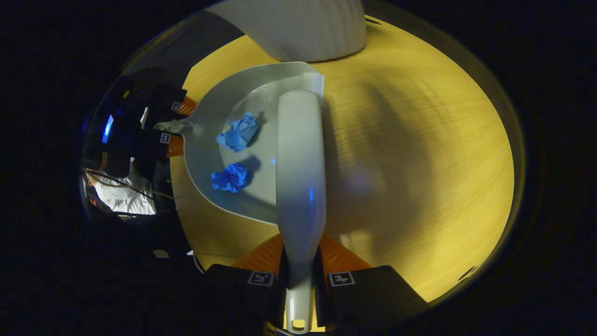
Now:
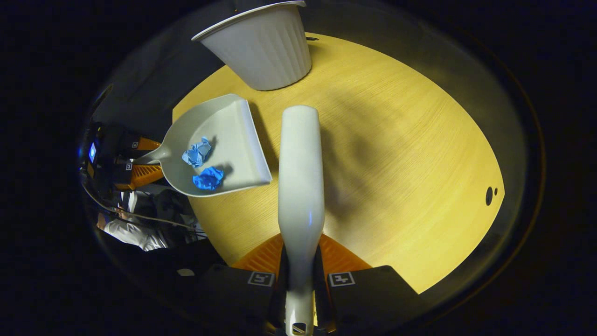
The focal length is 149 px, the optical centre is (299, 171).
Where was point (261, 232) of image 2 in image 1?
hidden
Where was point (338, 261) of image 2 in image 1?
on the gripper
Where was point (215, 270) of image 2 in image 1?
on the gripper
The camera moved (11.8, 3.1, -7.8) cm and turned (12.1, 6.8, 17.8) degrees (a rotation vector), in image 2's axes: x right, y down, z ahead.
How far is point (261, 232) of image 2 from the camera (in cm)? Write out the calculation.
In image 1: hidden, so can't triangulate
Depth by eye ≈ 22.4 cm
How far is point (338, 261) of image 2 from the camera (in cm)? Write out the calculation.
In image 1: it moves with the camera, so can't triangulate
Depth by eye ≈ 8.8 cm
